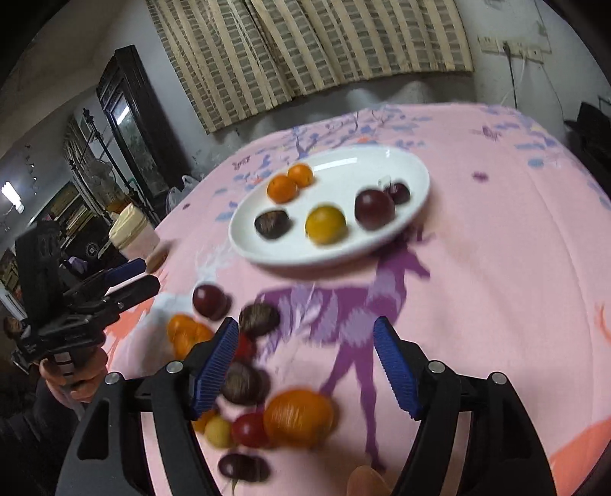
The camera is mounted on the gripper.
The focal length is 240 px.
Q1. What's the depth to point [383, 327]?
A1. About 10.3 centimetres.

Q2. Is the camera closer to point [463, 154] than to point [426, 437]? Yes or no?
A2. No.

Q3. Point [224, 97]: less than 70 centimetres from camera? Yes or no?
A3. No.

Q4. Camera-to-point [294, 109] range?
A4. About 100.4 centimetres.

Q5. Depth reading at point [409, 72]?
A5. About 65.9 centimetres.

Q6. Please give distance of point [409, 72] from point [426, 437].
A6. About 109.0 centimetres.

Q7. Please verify whether the lens is less than 50 centimetres from point [150, 99]. Yes or no?
A7. No.

